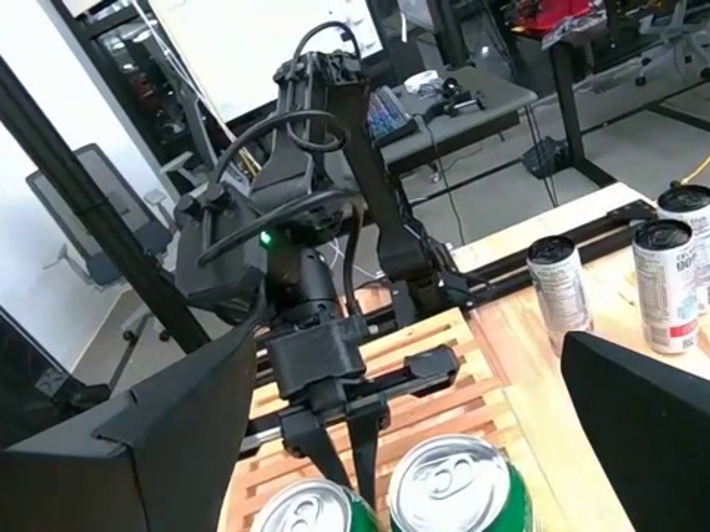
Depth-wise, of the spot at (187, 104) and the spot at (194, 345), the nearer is the spot at (194, 345).
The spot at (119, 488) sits 58 millimetres from the camera.
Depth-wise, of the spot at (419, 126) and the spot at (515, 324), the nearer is the spot at (515, 324).
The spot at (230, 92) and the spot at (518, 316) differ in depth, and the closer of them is the spot at (518, 316).
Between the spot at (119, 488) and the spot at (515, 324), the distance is 689 millimetres.
